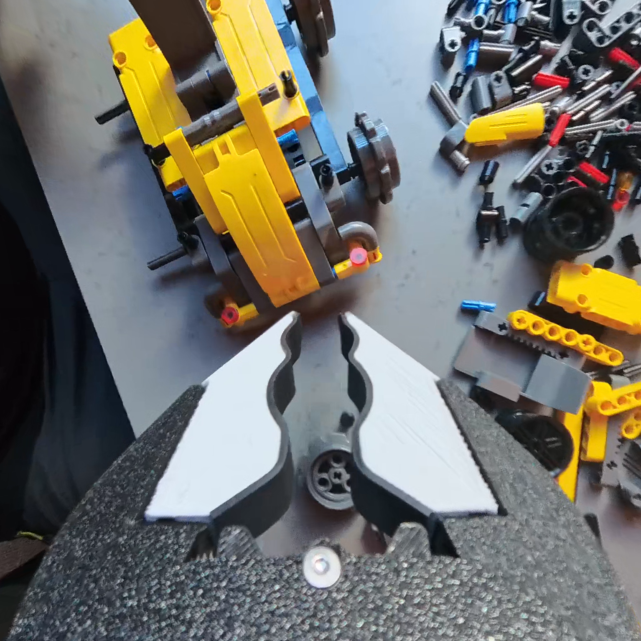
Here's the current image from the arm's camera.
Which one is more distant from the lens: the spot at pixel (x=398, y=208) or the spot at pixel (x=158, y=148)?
Of the spot at pixel (x=398, y=208) and the spot at pixel (x=158, y=148), the one sitting further away is the spot at pixel (x=398, y=208).

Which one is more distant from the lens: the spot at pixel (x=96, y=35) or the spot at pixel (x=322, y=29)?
Of the spot at pixel (x=96, y=35) and the spot at pixel (x=322, y=29), the one sitting further away is the spot at pixel (x=96, y=35).

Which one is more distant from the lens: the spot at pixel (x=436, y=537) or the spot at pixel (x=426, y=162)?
Of the spot at pixel (x=436, y=537) and the spot at pixel (x=426, y=162), the one sitting further away is the spot at pixel (x=426, y=162).

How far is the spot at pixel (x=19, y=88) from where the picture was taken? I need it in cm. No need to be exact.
Measured from the camera, the spot at pixel (x=19, y=88) is 20 cm away.

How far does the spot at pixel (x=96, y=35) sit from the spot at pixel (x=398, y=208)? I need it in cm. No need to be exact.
The actual distance between the spot at pixel (x=398, y=208) and the spot at pixel (x=96, y=35) is close to 19 cm.

